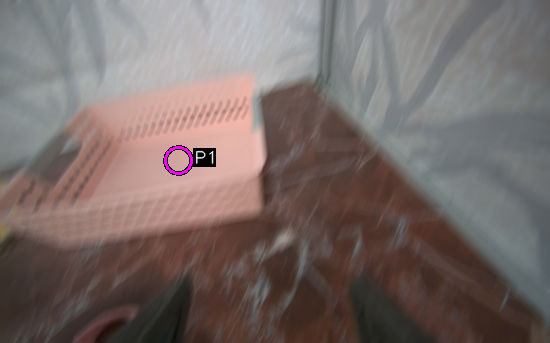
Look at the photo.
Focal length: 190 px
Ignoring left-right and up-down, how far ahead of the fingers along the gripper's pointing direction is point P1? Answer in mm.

236 mm.

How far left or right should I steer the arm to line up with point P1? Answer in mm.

Left: 154 mm.

